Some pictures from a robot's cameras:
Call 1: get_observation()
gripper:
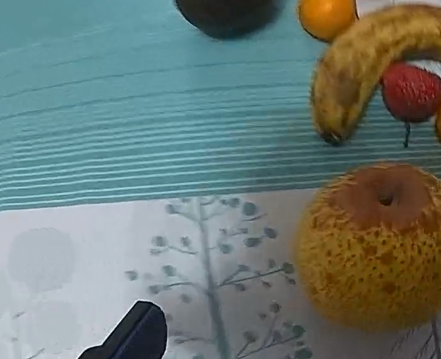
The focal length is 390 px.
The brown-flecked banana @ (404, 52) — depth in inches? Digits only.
7.7
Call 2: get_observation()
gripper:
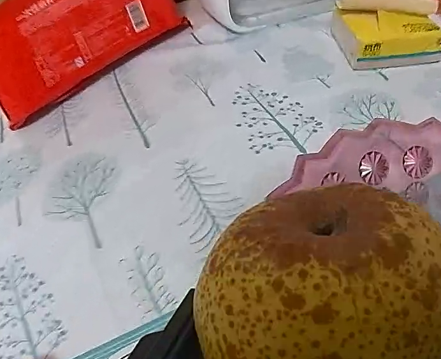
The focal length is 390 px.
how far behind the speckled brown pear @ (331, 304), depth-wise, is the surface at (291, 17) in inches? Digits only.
19.5
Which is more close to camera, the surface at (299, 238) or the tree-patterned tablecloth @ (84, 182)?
surface at (299, 238)
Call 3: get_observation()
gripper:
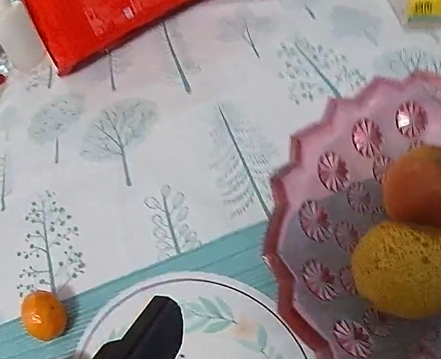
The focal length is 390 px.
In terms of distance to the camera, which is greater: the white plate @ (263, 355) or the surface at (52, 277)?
surface at (52, 277)
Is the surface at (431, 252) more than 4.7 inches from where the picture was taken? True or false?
True
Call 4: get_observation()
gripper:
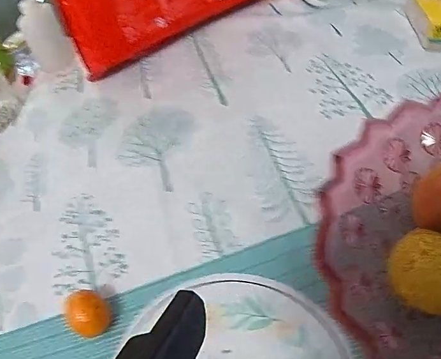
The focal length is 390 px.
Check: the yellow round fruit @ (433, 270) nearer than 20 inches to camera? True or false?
True
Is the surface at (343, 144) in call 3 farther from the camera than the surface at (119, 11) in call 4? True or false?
False
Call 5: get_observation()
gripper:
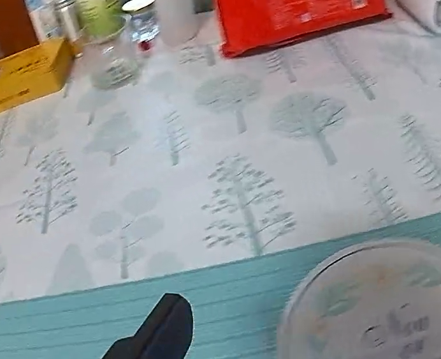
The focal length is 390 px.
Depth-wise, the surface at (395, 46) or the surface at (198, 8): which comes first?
surface at (395, 46)
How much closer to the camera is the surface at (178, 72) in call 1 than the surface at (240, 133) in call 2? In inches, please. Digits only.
7.7
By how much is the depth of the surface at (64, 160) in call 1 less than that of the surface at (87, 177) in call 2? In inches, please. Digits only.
7.8
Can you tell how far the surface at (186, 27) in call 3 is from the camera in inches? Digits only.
20.4
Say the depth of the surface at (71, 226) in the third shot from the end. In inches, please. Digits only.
14.4
